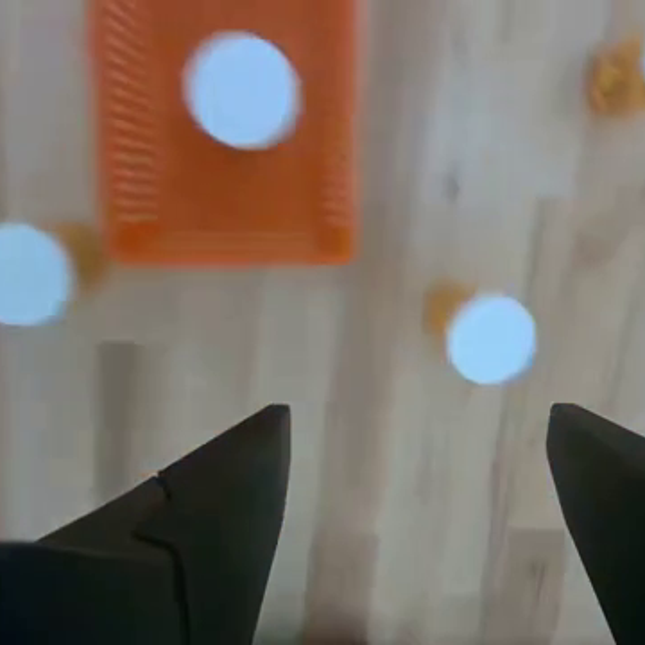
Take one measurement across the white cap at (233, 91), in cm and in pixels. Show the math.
True size ~ 4.7 cm
Edges: (185, 91), (300, 91)
Apparent size = 300 - 185 = 115 px
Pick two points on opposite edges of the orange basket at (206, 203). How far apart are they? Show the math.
True size ~ 13.3 cm
Edges: (99, 132), (353, 132)
Apparent size = 353 - 99 = 254 px
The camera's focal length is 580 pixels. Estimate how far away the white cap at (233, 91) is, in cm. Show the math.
Distance from the camera = focal length * true size / apparent size = 580 * 4.7 / 115 = 23.7 cm
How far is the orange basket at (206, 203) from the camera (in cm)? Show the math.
Distance from the camera = focal length * true size / apparent size = 580 * 13.3 / 254 = 30.4 cm
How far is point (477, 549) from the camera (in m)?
0.384
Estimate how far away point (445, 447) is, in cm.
36.5
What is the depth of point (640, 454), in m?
0.082
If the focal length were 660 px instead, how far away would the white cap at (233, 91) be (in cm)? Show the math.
Distance from the camera = focal length * true size / apparent size = 660 * 4.7 / 115 = 27.0 cm
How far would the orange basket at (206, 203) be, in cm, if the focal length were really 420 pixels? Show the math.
Distance from the camera = focal length * true size / apparent size = 420 * 13.3 / 254 = 22.0 cm
